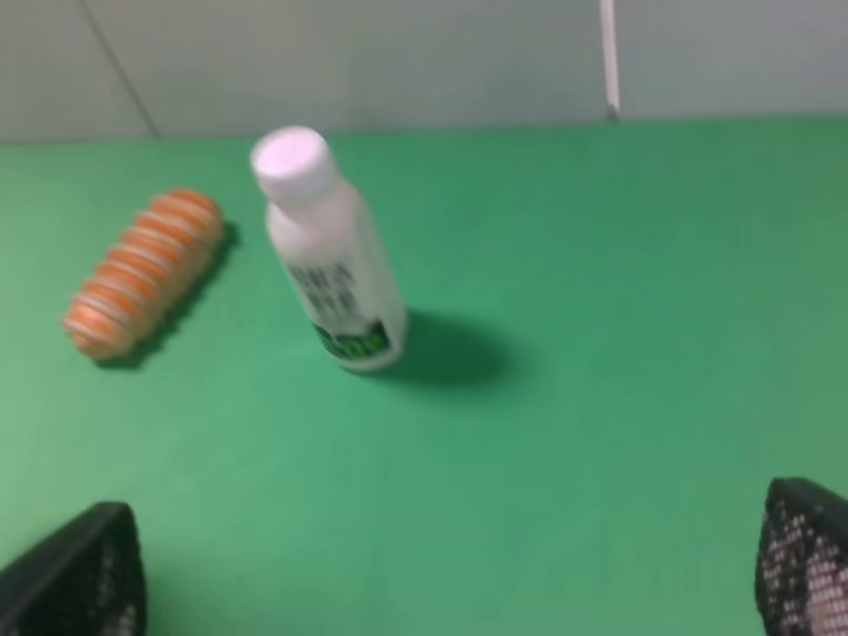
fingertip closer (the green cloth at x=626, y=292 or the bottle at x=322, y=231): The bottle.
